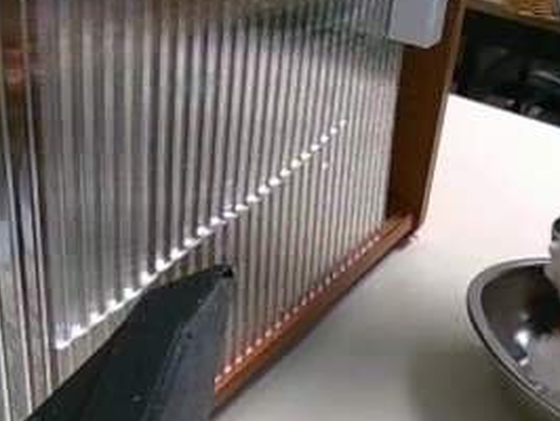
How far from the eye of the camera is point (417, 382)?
36.5cm

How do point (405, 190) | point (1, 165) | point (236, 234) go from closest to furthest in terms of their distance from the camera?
point (1, 165) < point (236, 234) < point (405, 190)

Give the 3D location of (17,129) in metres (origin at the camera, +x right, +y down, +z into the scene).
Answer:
(-0.057, -0.018, 0.196)

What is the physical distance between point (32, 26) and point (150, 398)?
0.133 metres

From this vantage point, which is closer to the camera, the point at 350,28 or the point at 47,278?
the point at 47,278

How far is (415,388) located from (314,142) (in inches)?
4.74

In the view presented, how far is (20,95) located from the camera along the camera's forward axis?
194 mm

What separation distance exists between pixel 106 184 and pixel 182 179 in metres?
0.034

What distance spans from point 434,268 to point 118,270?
0.795 ft

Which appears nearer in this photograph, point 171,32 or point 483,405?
point 171,32

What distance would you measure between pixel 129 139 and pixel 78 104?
0.023 metres

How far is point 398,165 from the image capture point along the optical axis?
0.445 m

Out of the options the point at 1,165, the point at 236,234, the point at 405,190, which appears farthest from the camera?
the point at 405,190

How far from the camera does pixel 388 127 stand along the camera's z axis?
15.31 inches

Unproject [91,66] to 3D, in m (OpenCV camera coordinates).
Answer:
(-0.044, -0.034, 0.210)

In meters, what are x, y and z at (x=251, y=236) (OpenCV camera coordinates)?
(-0.010, 0.010, 0.308)

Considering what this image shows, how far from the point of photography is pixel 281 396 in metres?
0.352

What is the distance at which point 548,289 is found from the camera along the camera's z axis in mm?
381

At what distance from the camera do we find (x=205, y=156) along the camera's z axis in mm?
263

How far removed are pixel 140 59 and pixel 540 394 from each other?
7.63 inches

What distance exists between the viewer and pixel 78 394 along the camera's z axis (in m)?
0.079

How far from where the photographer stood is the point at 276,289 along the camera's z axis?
344mm
